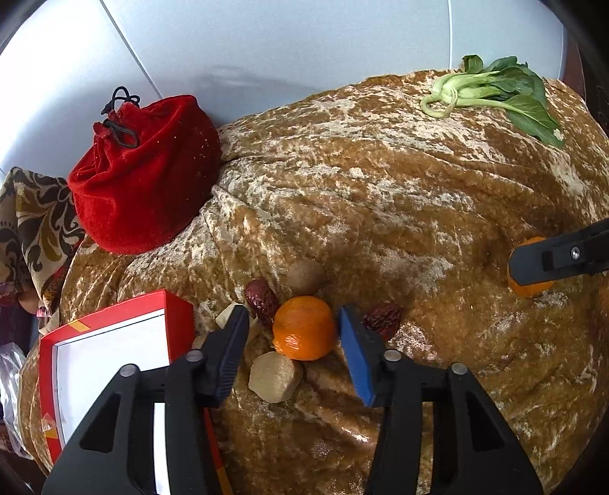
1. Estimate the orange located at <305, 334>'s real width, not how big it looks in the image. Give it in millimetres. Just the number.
32
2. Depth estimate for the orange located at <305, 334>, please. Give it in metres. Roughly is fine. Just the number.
0.11
